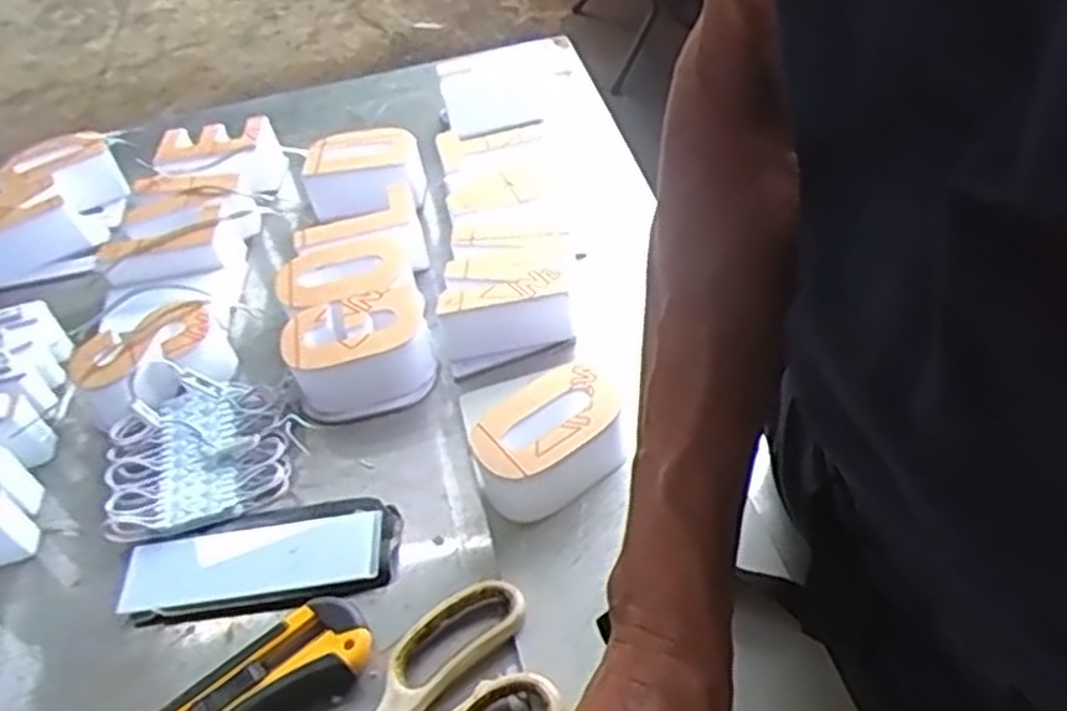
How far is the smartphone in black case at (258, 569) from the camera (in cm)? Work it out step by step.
Edge pixels: (121, 591), (400, 535)
Actual size ≈ 15.3 cm
Apparent size = √((400 - 121)² + (591 - 535)²) = 285 px
Focal length ≈ 900 px
Depth = focal length × actual size / apparent size = 900 × 15.3 / 285 = 48.3 cm
